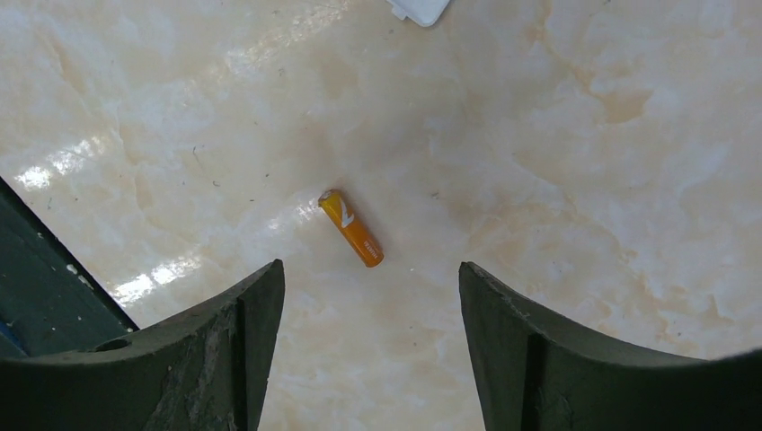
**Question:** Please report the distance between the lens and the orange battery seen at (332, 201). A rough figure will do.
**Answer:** Roughly 18 centimeters.

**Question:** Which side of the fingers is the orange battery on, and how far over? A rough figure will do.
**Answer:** 2 centimeters to the left.

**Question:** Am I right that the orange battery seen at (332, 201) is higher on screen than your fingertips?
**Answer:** Yes.

